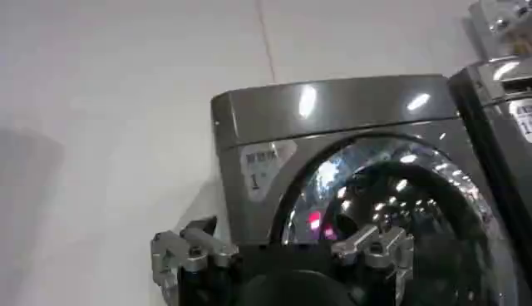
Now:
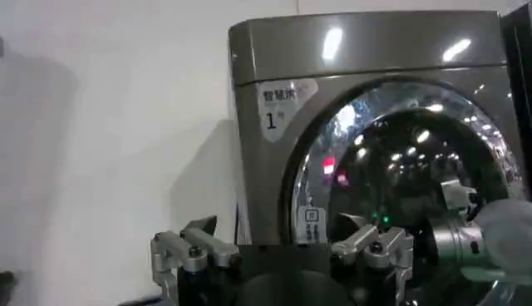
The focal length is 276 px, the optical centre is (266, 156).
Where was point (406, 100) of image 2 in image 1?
[379, 153]
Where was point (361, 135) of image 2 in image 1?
[342, 189]
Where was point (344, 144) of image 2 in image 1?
[327, 198]
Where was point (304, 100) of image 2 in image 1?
[285, 160]
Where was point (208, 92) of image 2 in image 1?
[193, 156]
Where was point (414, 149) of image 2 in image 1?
[394, 198]
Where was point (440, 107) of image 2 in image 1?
[411, 158]
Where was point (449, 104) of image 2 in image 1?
[418, 155]
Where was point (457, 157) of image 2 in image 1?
[435, 203]
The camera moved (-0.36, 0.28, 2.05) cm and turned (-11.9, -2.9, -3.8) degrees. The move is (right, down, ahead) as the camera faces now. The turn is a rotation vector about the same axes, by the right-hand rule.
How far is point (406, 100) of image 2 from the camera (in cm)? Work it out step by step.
Match in image 1: (379, 153)
Lens distortion: small
Corrected for the turn = (379, 153) rotated by (11.9, 2.9, 3.8) degrees = (400, 102)
Shift in x = 400 − 406 = -6 px, too small to triangulate
Estimated depth ≈ 59.3 cm
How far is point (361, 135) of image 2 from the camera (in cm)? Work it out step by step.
Match in image 1: (342, 189)
Lens distortion: small
Corrected for the turn = (342, 189) rotated by (11.9, 2.9, 3.8) degrees = (356, 137)
Shift in x = 356 − 361 = -5 px, too small to triangulate
Estimated depth ≈ 58.8 cm
